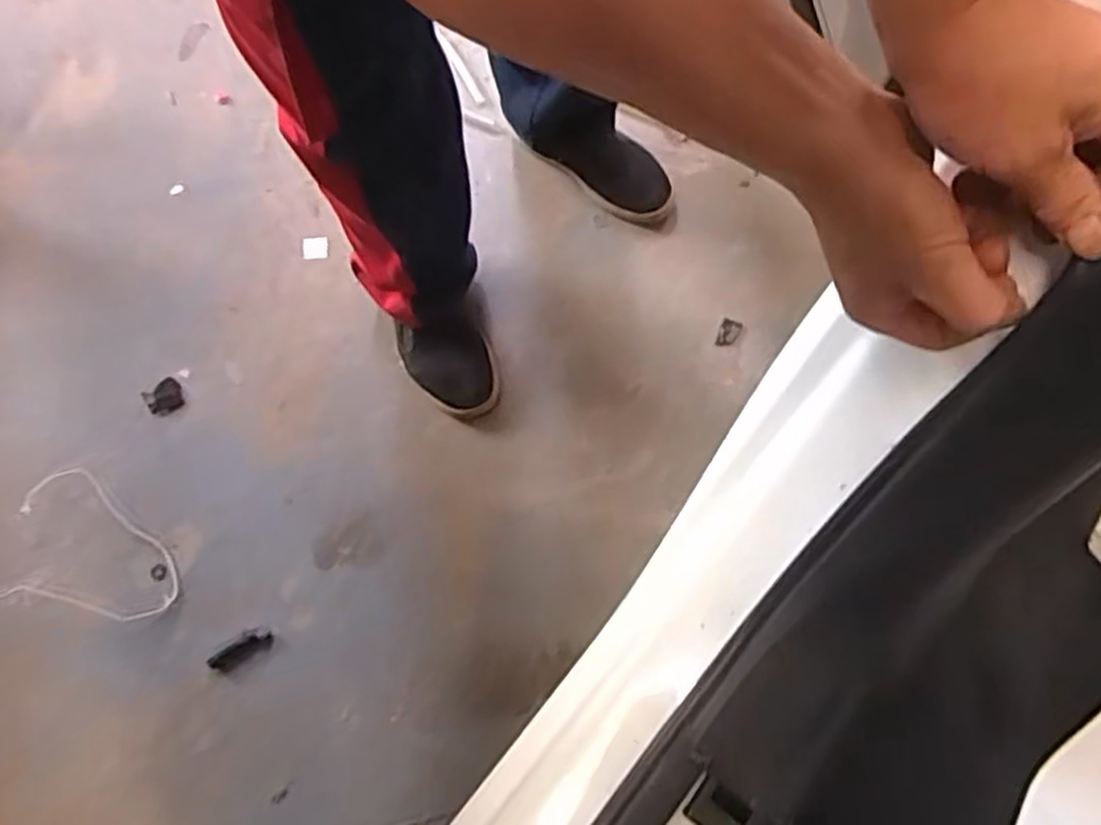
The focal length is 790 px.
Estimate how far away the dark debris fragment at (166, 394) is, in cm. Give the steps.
Opposite edges: (147, 408), (182, 387)
Physical size ≈ 5.1 cm
Apparent size = √((182 - 147)² + (408 - 387)²) = 41 px
Depth = focal length × physical size / apparent size = 790 × 5.1 / 41 = 98.3 cm
